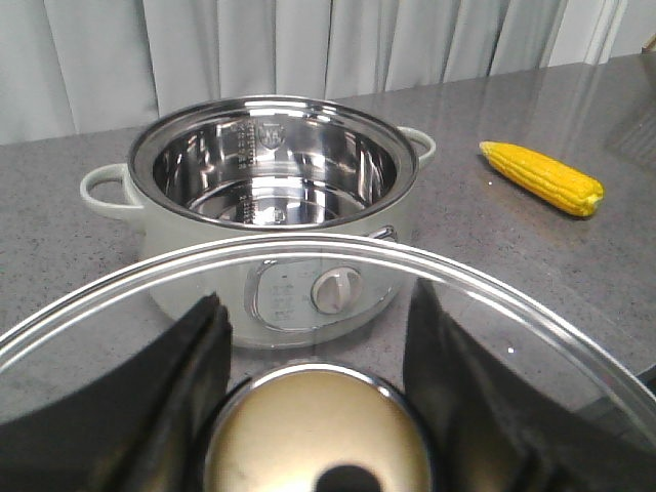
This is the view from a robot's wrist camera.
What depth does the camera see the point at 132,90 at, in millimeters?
717
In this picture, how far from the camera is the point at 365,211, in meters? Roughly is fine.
0.35
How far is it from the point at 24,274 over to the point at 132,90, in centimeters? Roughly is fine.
34
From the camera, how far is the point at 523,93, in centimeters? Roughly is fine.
96
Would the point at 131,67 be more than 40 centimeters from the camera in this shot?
yep
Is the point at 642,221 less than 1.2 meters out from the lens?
yep
